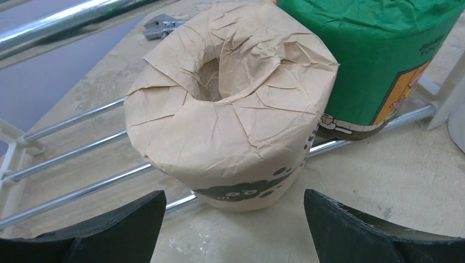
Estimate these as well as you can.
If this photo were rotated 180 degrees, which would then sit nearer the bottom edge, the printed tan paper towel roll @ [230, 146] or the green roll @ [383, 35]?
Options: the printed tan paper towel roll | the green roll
the green roll
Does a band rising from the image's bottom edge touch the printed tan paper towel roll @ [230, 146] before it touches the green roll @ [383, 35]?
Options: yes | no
yes
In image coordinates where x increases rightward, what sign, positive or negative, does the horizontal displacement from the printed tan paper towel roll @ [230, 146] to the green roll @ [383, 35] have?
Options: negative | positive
positive
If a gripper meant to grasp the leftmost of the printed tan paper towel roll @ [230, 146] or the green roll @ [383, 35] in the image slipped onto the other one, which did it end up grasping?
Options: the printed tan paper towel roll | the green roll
the green roll
